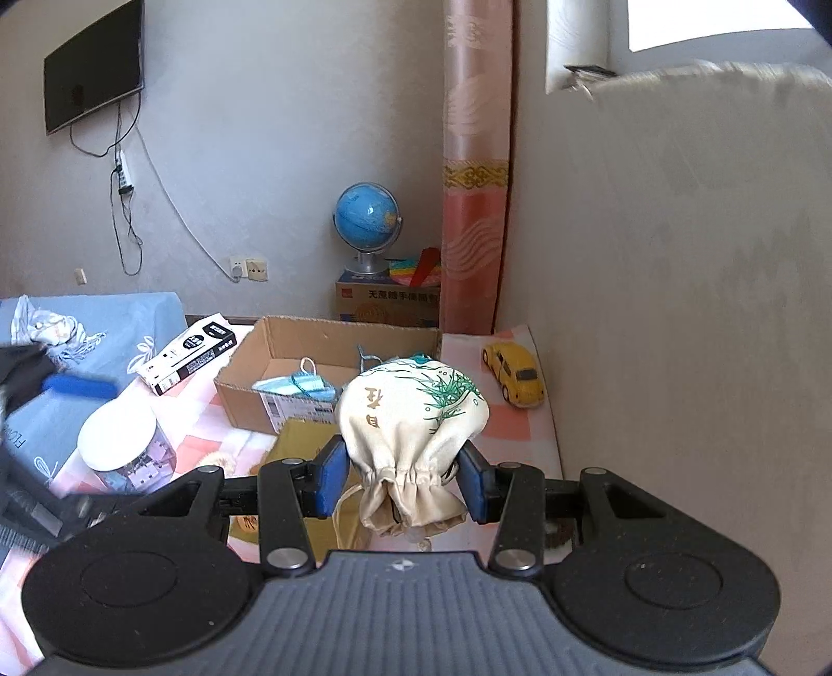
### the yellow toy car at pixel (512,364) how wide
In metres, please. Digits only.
0.050

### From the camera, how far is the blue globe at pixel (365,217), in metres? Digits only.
1.073

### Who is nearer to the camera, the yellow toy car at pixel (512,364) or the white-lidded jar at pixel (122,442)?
white-lidded jar

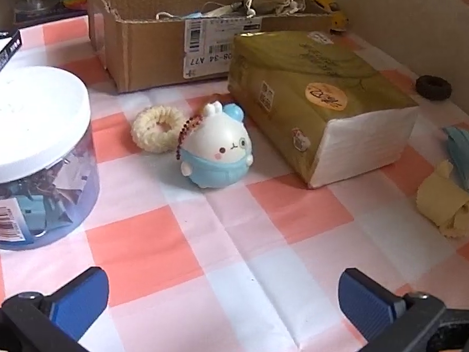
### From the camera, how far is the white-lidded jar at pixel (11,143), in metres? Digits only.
0.175

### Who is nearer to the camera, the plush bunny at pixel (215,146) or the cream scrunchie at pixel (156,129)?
plush bunny

